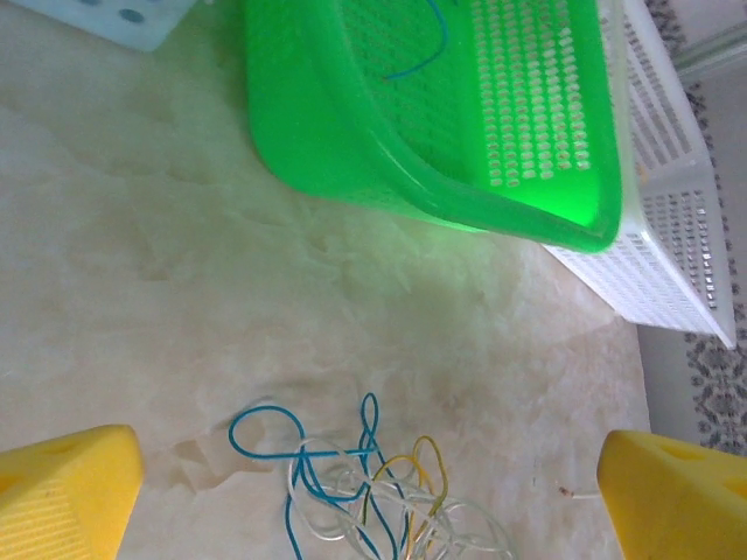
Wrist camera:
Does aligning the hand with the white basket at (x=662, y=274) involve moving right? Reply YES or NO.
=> YES
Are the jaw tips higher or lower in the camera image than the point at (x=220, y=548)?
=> higher
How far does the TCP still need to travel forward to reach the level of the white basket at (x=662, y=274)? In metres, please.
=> 0.26
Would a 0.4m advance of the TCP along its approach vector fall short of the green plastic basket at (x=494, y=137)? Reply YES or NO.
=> NO
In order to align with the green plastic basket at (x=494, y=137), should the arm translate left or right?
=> right
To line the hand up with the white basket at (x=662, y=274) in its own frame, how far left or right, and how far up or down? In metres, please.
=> 0.24 right, 0.08 down
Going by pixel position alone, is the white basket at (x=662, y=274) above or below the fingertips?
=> above
